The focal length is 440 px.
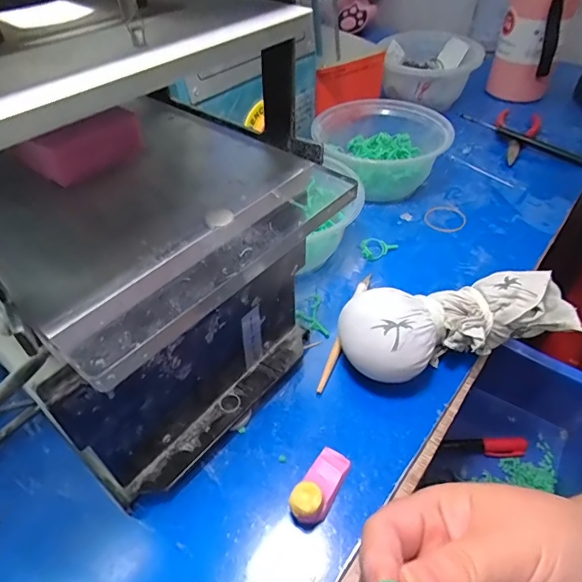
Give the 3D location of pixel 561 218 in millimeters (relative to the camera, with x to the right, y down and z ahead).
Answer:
(260, -69, 420)

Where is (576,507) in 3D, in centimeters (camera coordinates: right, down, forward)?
(12.7, 9.7, 19.4)

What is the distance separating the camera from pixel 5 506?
247mm

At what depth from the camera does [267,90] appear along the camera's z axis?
0.656ft

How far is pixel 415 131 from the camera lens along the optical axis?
469mm

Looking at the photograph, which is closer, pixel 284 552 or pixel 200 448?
pixel 284 552

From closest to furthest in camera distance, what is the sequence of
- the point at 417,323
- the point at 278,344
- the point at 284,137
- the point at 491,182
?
the point at 284,137 → the point at 417,323 → the point at 278,344 → the point at 491,182

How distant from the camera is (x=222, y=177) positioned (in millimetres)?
202

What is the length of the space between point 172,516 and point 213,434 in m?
0.05

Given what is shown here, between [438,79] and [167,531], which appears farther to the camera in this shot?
[438,79]

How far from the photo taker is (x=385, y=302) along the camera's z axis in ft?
0.95

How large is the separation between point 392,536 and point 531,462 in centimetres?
29.2

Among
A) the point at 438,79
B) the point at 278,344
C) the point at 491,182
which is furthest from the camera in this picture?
the point at 438,79

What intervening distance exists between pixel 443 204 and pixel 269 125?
28.1 centimetres

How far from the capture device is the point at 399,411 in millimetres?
283

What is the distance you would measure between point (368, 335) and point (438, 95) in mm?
429

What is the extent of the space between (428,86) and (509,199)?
0.20 metres

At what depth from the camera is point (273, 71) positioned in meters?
0.19

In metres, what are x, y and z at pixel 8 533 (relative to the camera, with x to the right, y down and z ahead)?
(-0.155, 0.133, 0.239)

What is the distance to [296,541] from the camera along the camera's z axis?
0.767 feet

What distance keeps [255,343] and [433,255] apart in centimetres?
19.7

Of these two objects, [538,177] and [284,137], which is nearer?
[284,137]

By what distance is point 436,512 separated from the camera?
0.624 feet
